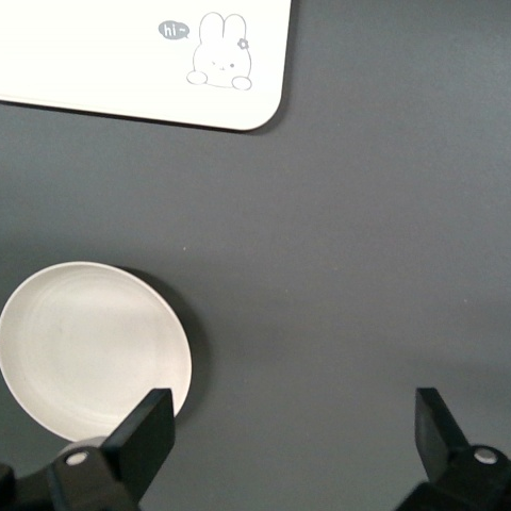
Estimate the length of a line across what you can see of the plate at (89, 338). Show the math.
Physical size ≈ 19.1 cm
Edges: (4, 375), (177, 319)
Size in the image = √((177 - 4)² + (375 - 319)²) = 182 px
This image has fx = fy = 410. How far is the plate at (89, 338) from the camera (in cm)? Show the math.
Depth = focal length × physical size / size in the image = 410 × 19.1 / 182 = 43.0 cm
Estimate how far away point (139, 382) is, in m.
0.43
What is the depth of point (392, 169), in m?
0.39
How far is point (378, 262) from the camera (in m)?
0.40
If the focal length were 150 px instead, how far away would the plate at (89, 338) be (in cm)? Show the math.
Depth = focal length × physical size / size in the image = 150 × 19.1 / 182 = 15.7 cm
